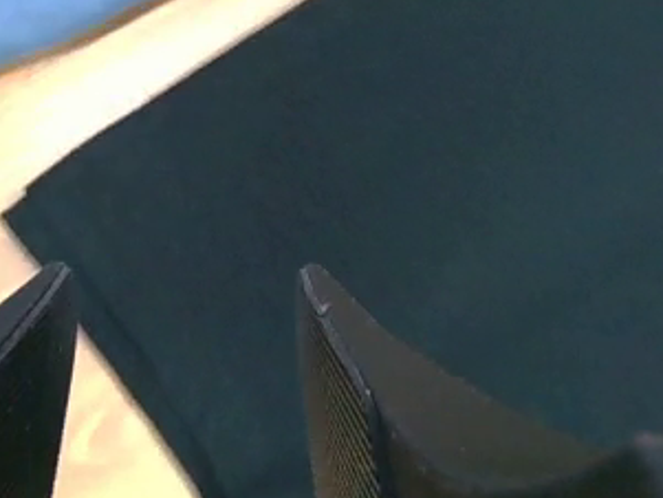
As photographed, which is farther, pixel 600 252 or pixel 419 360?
pixel 600 252

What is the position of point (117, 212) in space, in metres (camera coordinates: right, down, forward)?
(-0.074, -0.013, 0.292)

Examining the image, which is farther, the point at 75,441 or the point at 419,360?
the point at 75,441

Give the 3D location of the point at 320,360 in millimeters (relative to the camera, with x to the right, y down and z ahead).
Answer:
(-2, 16, 126)

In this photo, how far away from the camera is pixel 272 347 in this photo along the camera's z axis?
0.30m

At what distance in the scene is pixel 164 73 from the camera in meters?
0.29

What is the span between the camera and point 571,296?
0.31 m

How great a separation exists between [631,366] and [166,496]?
0.550 ft

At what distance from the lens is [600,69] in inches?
11.78

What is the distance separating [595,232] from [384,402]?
23.2 centimetres

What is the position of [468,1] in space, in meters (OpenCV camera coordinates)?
(0.045, -0.084, 0.292)

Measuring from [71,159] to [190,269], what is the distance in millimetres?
56

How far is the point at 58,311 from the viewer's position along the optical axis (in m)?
0.13

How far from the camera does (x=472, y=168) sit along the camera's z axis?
30.0 cm

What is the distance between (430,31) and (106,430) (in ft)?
0.58

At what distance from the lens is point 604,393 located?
0.32 meters

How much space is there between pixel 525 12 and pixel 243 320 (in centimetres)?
14.2

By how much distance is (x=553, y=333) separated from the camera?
0.31 m

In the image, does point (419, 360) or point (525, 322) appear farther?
point (525, 322)

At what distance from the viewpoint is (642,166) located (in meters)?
0.30

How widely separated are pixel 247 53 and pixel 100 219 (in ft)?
0.25
